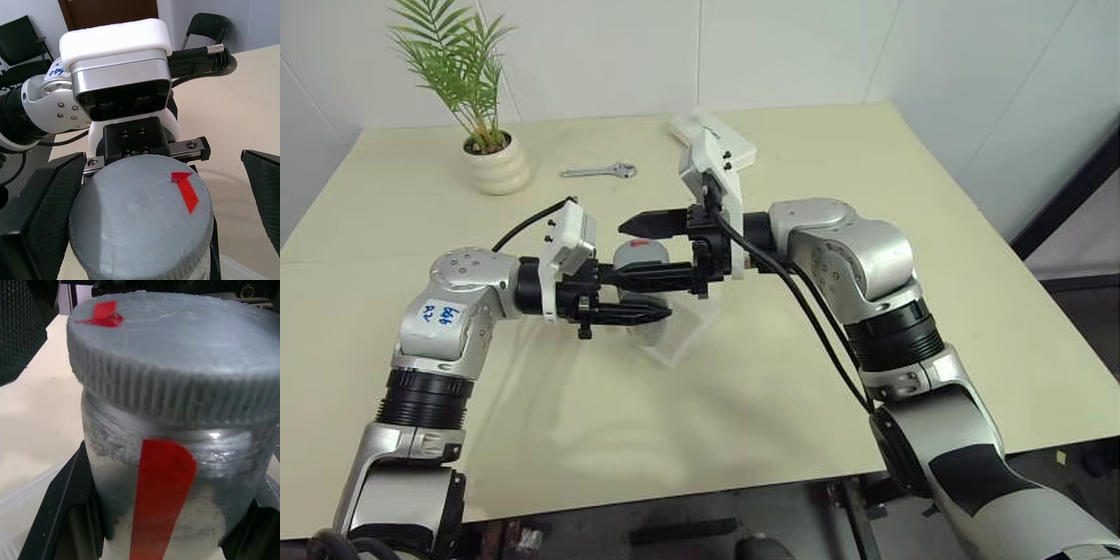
What is the distance between the camera and the lid at <139, 224>? Use centimetres.
=> about 7.0 cm
Say whether pixel <59, 161> is located less than 20 cm from the camera that shot this.
=> yes
Work out which of pixel <178, 196> and pixel <104, 122> is closer to the camera.
=> pixel <178, 196>
Is the separation between pixel <257, 200> and the camera under 6 cm?
=> no
Quick one: pixel <81, 196> or pixel <46, 112>, which is farther out from the camera?
=> pixel <46, 112>
Find the distance between pixel <171, 211> and the camera. Use centimetres.
=> about 7.2 cm
